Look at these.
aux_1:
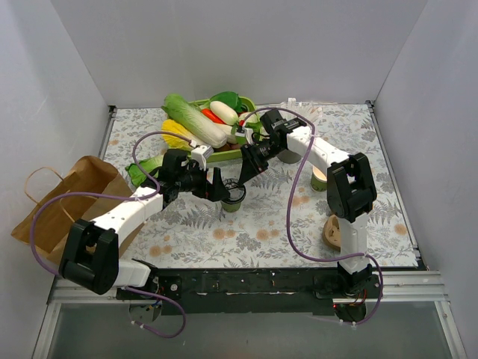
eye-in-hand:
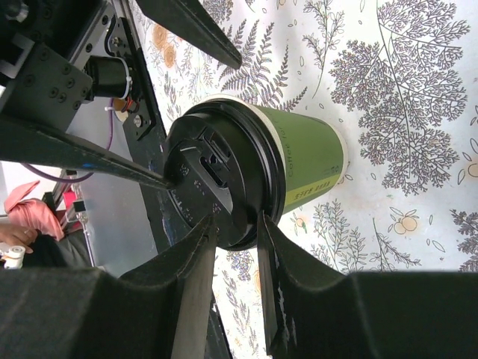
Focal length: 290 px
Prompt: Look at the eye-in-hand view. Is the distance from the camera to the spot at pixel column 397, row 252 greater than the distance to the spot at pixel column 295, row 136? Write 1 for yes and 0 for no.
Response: 1

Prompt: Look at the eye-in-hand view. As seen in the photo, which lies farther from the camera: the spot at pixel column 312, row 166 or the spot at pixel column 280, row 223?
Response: spot at pixel column 280, row 223

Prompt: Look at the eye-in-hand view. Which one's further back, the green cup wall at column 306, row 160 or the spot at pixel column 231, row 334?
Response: spot at pixel column 231, row 334

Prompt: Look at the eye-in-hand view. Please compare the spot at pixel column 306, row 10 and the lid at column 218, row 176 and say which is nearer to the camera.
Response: lid at column 218, row 176

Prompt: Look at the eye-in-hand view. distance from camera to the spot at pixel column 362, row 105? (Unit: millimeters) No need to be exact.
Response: 218

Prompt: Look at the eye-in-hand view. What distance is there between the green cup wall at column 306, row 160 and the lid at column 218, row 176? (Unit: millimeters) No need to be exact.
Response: 57

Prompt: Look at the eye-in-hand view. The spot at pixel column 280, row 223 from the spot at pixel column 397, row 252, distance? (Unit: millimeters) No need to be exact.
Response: 109

